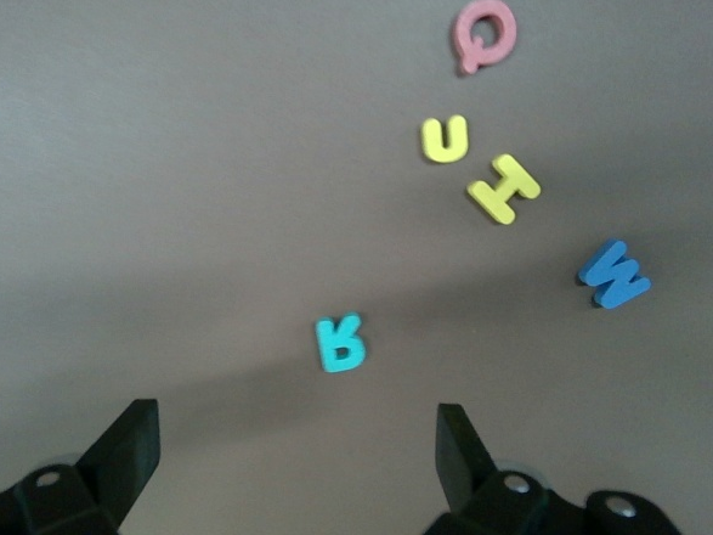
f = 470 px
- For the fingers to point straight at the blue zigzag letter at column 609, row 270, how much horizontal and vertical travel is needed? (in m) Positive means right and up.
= (0.179, 0.038)
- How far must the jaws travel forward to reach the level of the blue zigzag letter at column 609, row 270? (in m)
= 0.121
